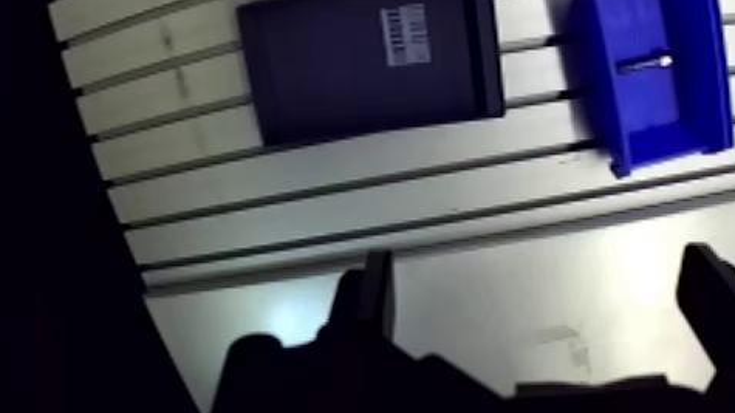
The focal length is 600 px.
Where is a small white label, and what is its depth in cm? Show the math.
Pixel: (406, 25)
Edge pixels: (401, 4), (410, 64)
Apparent span = √((410 - 401)² + (64 - 4)²) = 61 px
True span ≈ 5.1 cm
Distance from the camera = focal length · true span / apparent span = 600 · 5.1 / 61 = 50.2 cm
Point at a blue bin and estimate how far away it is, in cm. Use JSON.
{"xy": [666, 113], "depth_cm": 51.6}
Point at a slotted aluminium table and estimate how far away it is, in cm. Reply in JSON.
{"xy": [556, 268], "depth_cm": 57.0}
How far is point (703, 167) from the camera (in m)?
0.541
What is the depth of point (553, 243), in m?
0.560
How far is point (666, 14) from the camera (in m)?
0.480
